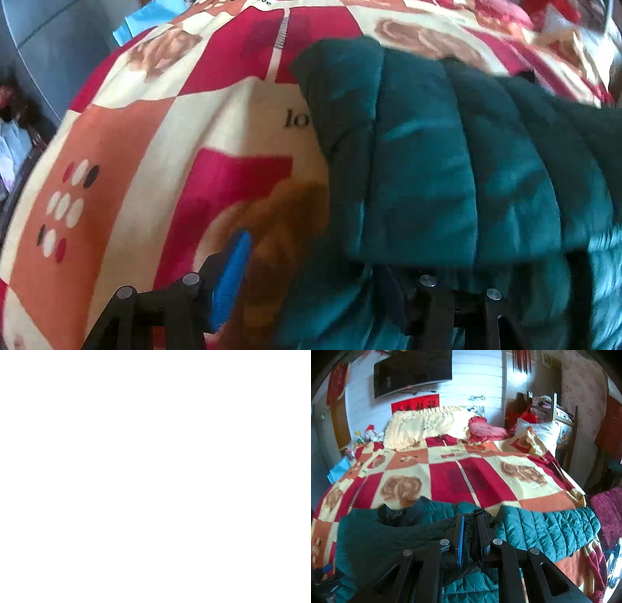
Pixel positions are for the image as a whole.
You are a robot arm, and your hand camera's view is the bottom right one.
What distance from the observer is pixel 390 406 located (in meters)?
0.783

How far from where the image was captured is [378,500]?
0.361 meters

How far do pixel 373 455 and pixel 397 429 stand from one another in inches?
11.36

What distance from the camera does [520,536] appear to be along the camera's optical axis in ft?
0.690

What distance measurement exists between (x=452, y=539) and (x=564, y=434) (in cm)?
116.6

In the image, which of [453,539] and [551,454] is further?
[551,454]

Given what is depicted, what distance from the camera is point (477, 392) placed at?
85.2 cm

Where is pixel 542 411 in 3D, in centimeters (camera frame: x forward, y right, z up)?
(70.5, 62.8, 64.1)

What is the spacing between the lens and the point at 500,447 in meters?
0.764

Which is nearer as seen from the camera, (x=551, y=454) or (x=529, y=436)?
(x=551, y=454)

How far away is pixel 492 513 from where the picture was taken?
0.327 meters

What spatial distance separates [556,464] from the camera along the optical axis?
0.515 metres

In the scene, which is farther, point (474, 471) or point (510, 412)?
point (510, 412)

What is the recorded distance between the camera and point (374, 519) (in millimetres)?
263

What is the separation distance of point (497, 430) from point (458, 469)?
0.577 meters

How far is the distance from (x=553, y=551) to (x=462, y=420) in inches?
42.84

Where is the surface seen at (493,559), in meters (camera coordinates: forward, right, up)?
(0.064, 0.016, -0.044)
